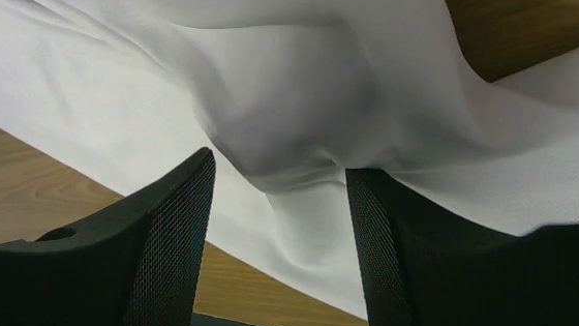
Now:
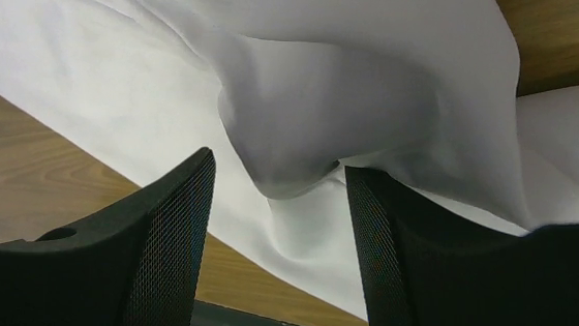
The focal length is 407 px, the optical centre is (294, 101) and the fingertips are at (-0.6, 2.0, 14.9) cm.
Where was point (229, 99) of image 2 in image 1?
[200, 103]
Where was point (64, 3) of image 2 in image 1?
[49, 38]
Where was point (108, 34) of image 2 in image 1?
[91, 62]
